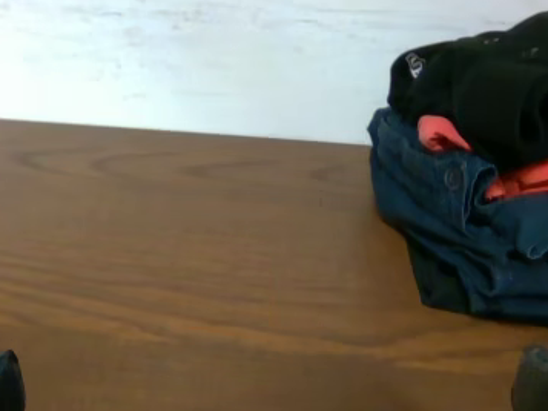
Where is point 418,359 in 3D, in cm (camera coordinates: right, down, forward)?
(9.3, 9.9, 32.1)

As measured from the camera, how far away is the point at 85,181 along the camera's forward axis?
0.504m

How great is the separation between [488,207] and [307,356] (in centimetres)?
15.5

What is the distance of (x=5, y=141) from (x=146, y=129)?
165mm

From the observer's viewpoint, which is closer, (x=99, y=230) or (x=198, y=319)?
(x=198, y=319)

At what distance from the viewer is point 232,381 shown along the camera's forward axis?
300 mm

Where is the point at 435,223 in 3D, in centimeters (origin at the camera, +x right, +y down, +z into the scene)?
(11.8, 1.3, 36.7)

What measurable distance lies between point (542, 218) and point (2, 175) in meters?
0.492

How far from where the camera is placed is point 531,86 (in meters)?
0.317

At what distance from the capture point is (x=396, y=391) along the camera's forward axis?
29.8 cm

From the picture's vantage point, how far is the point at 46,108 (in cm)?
62.9

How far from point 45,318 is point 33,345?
2.5 centimetres

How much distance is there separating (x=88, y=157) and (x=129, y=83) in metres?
0.111

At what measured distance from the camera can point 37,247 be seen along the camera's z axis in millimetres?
405

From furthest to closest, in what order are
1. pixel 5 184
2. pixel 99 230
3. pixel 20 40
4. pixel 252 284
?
pixel 20 40 > pixel 5 184 > pixel 99 230 > pixel 252 284

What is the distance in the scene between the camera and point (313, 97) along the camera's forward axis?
58.6 centimetres

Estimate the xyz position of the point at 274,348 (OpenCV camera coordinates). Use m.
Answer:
(0.000, 0.093, 0.323)

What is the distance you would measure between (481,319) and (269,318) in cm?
15.0

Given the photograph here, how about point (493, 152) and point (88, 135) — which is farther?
point (88, 135)

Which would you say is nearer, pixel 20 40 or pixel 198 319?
pixel 198 319

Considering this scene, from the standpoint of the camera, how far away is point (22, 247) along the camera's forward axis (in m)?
0.404

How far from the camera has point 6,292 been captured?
0.358 m

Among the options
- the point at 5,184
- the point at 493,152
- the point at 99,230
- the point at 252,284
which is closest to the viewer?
the point at 493,152
